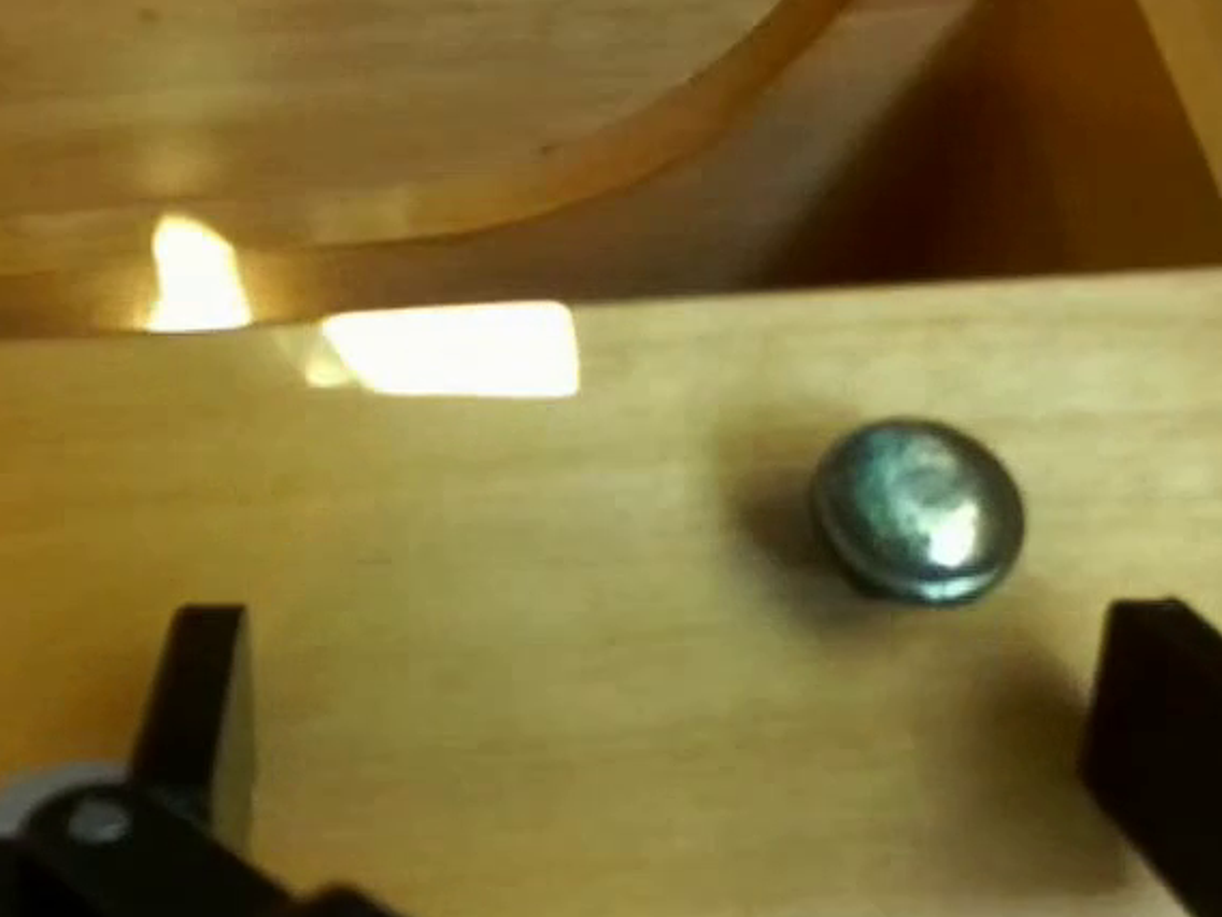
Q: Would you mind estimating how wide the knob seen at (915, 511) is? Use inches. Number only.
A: 0.9
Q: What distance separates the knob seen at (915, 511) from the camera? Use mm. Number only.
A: 167
